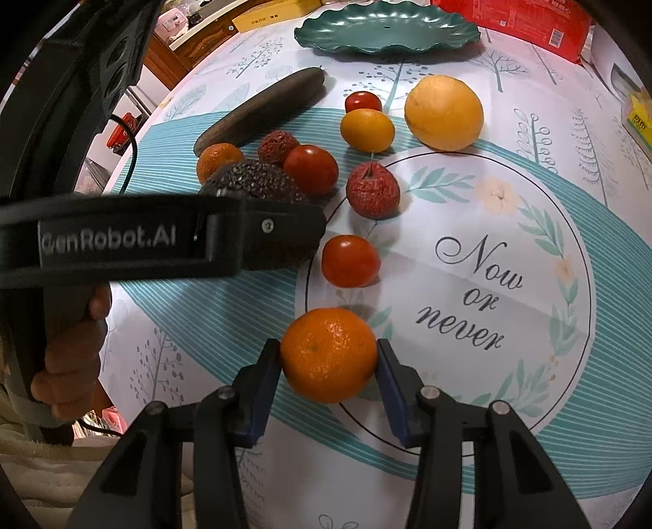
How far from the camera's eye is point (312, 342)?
0.326ft

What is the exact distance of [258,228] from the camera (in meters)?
0.100

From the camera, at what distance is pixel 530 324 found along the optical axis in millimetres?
104

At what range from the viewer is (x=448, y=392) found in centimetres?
11.0

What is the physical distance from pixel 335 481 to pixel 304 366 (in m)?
0.087

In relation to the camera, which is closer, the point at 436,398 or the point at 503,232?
the point at 436,398

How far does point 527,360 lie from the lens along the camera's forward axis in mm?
100

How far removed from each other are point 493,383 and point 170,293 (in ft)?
0.767

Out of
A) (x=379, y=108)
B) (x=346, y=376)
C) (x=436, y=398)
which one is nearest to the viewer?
(x=436, y=398)

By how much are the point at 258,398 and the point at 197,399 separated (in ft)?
0.361

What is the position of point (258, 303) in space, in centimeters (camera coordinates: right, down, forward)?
(-4.2, 1.5, 15.0)

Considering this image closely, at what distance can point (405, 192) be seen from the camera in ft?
0.461

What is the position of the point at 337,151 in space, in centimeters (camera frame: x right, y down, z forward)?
(0.7, -9.2, 16.1)

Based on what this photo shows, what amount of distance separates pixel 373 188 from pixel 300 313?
8.0cm

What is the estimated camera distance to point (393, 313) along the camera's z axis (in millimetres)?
128

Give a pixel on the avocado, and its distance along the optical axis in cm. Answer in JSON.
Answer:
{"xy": [253, 179], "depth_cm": 11.0}

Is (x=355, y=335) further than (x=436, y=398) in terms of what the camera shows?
Yes

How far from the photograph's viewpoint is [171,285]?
0.577ft
